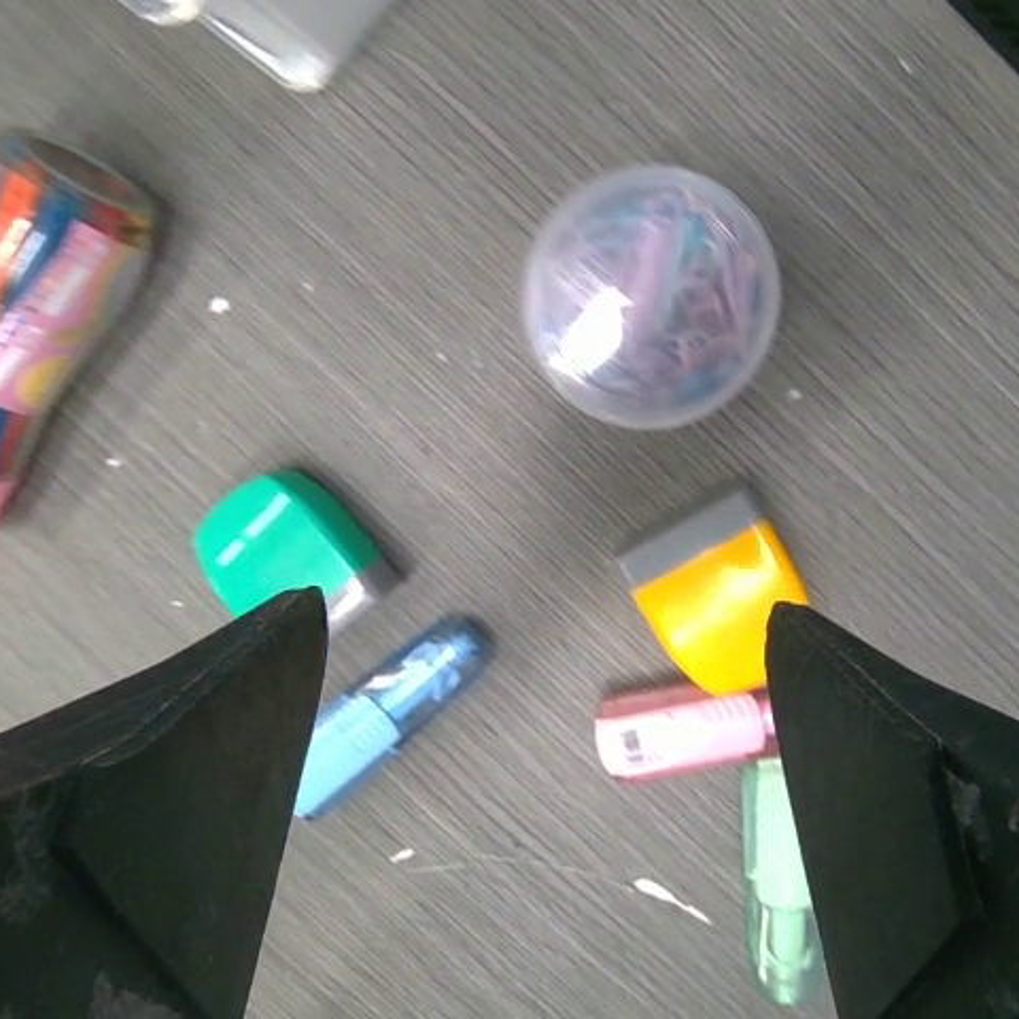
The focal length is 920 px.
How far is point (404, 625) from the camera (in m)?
0.290
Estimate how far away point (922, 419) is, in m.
0.260
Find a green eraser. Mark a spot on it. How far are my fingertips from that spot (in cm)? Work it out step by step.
Where the fingertips would meet: at (538, 616), depth ≈ 14.9 cm
Green eraser: at (279, 540), depth ≈ 26.7 cm
Ahead = object depth - fingertip depth = 26.7 - 14.9 = 11.8 cm
Right of the fingertips ≈ -7.8 cm
Down from the fingertips ≈ -0.9 cm
Distance = √(ahead² + right² + down²) = √(11.8² + (-7.8)² + (-0.9)²) = 14.2 cm
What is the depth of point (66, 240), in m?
0.239
